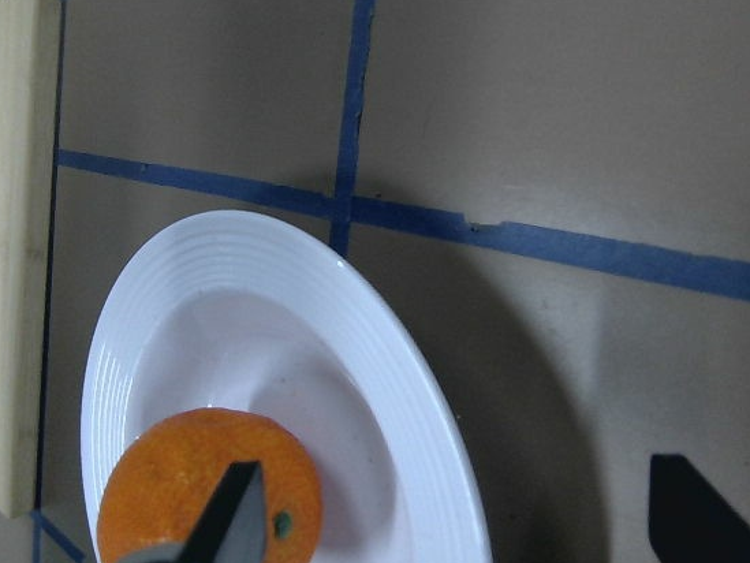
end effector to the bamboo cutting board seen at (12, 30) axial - 9.5 inches
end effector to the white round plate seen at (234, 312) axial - 3.5 inches
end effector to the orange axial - 1.7 inches
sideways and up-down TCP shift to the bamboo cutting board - Left by 9.9 inches and up by 6.3 inches
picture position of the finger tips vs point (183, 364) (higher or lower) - Lower
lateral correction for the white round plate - Left by 3.1 inches
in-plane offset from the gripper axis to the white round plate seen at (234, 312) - Left by 3.1 inches and up by 0.8 inches
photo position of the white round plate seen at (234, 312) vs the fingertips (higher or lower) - Higher
